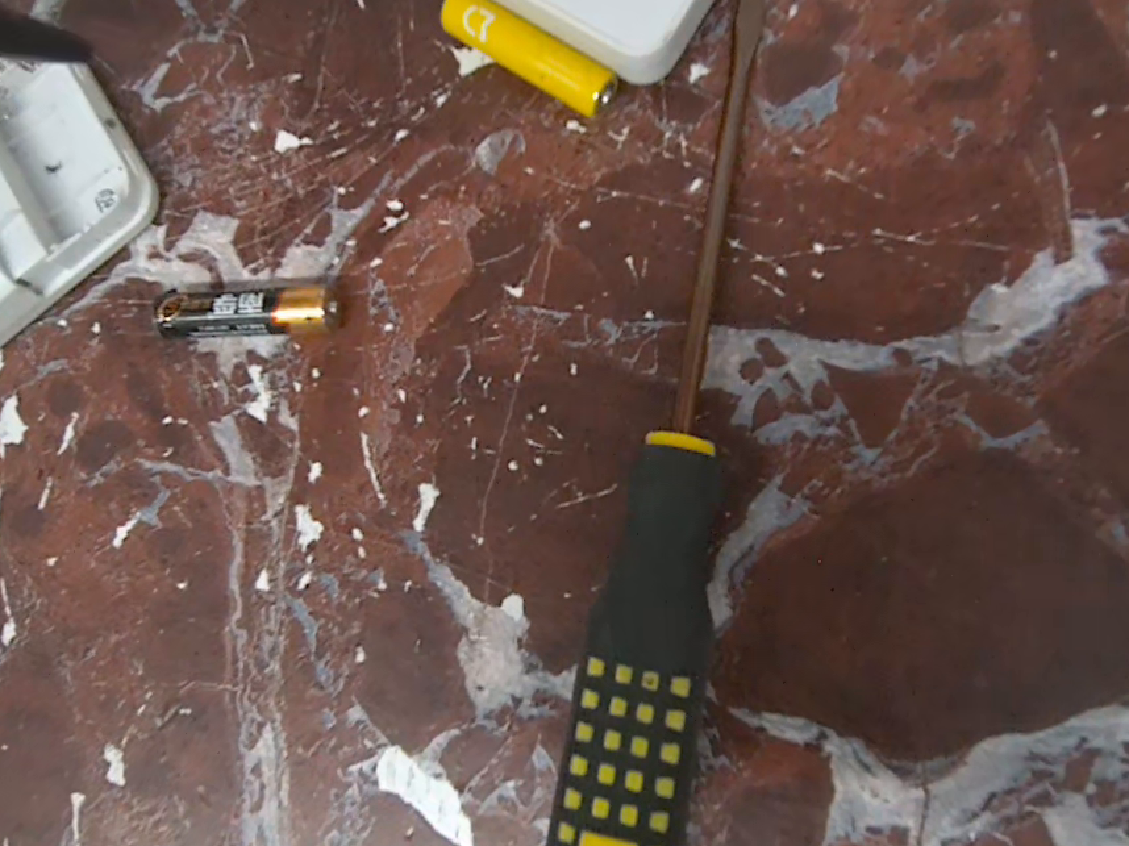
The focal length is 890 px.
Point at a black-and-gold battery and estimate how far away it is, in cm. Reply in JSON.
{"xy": [237, 311], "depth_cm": 20.3}
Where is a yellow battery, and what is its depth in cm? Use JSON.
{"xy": [483, 25], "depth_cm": 20.2}
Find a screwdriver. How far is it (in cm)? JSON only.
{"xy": [615, 815], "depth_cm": 16.0}
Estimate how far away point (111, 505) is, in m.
0.213
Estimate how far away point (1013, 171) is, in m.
0.188
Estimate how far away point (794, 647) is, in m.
0.184
